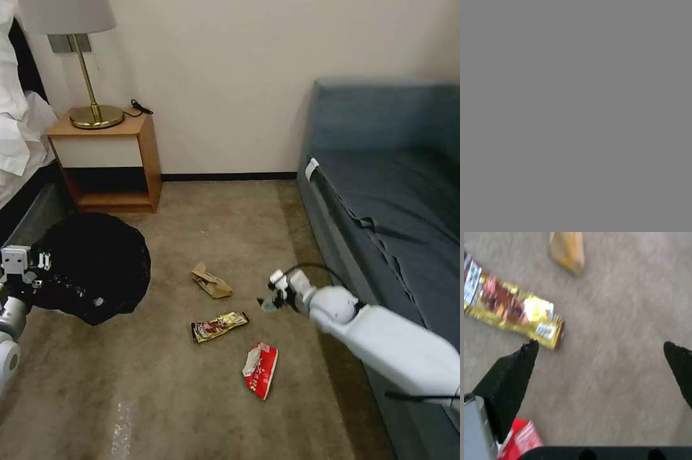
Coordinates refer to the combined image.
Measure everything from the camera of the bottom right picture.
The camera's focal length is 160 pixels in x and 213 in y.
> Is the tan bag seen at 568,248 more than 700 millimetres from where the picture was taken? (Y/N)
N
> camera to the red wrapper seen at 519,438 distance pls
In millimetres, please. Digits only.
207
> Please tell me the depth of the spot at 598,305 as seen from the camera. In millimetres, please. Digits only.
323
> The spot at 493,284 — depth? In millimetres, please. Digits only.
283
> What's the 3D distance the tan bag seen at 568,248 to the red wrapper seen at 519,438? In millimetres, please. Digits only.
257
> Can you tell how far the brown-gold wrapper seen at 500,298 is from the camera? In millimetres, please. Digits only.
279
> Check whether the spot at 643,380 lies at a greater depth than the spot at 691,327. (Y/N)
N
